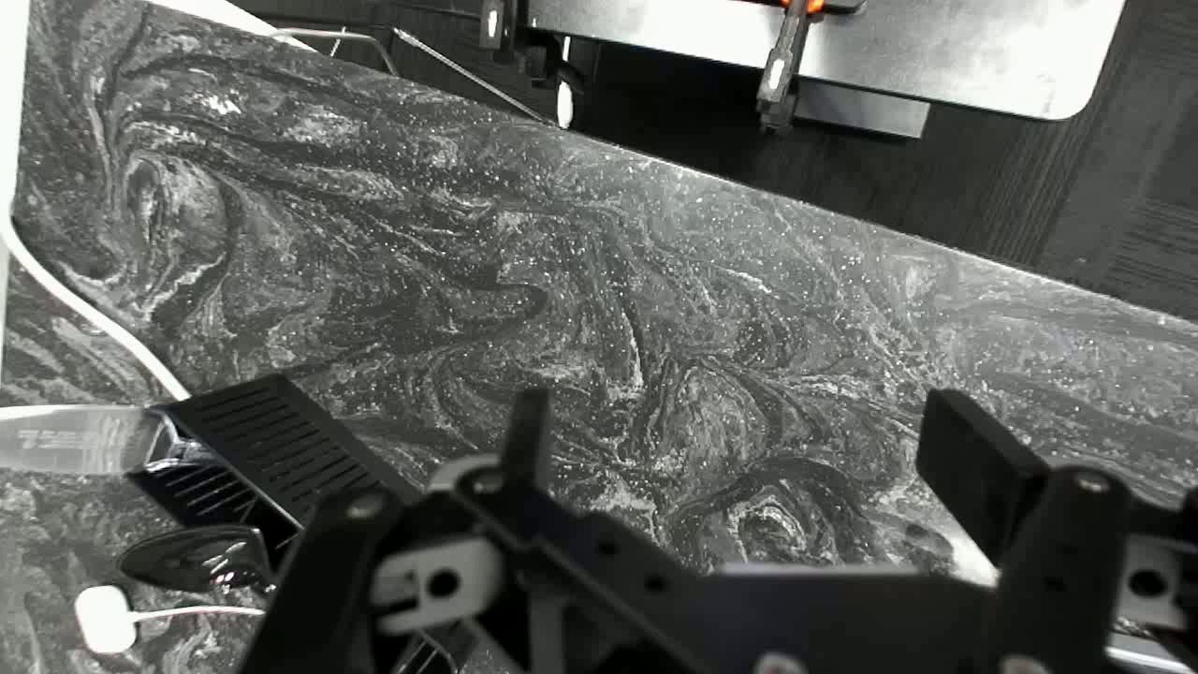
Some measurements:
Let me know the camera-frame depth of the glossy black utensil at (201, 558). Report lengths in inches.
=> Roughly 15.7 in from the viewpoint.
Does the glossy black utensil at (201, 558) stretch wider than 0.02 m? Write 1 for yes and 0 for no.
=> 1
